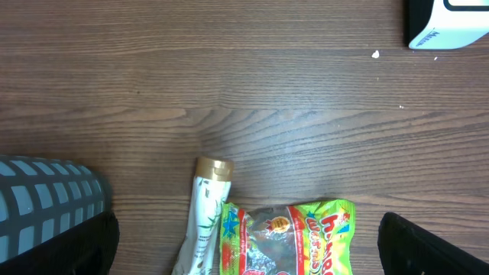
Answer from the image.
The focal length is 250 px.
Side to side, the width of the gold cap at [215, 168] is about one inch.
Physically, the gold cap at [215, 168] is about two inches in length.
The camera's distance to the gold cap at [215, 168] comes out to twelve inches.
